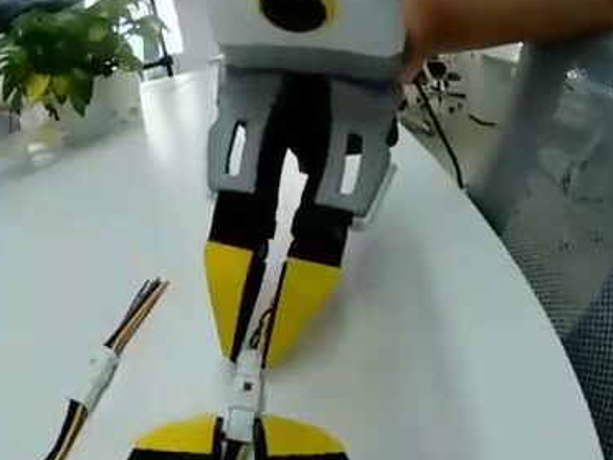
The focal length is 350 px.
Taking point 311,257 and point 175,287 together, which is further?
point 175,287

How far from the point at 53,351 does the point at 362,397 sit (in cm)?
16.8

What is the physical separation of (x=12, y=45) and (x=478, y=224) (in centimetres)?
77.1

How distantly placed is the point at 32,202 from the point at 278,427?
17.65 inches

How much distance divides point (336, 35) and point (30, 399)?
0.220 m

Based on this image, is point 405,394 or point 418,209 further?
point 418,209

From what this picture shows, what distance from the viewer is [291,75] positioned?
14.7 centimetres

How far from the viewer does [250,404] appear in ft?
0.412

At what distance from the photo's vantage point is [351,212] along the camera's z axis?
0.139 metres

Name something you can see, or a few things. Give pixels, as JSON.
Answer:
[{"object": "spare cable", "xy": [90, 396]}]

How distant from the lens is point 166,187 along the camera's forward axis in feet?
1.085

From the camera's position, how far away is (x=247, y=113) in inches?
5.80

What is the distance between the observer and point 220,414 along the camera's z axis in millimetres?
127

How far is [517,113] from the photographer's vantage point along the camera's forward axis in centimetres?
22.7

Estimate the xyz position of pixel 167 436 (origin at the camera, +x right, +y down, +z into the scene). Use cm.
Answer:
(-3.8, 6.0, 8.3)

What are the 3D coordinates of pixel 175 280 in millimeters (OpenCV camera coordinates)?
(-80, 31, 204)

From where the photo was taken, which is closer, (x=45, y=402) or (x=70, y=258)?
(x=45, y=402)

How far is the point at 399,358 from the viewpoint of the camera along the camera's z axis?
0.148 m
